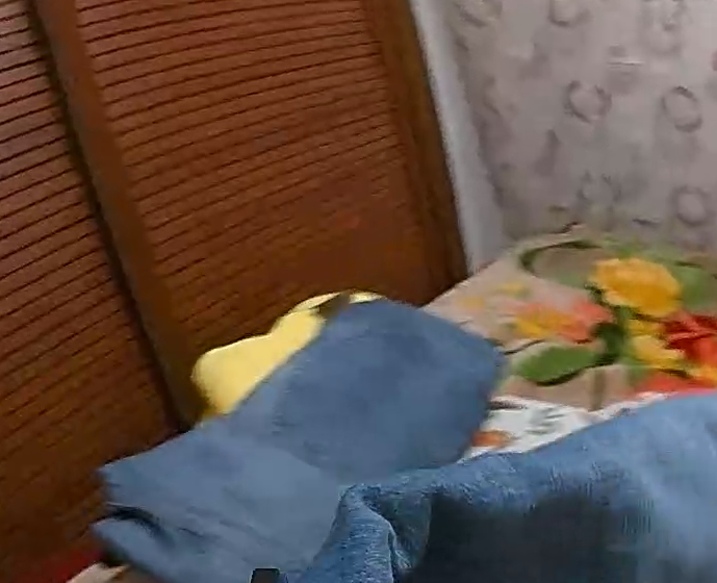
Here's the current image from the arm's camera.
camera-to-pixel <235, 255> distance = 0.972 meters
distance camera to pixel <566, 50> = 1.971 meters
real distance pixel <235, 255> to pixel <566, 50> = 1.506 meters
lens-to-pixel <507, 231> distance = 2.366 meters
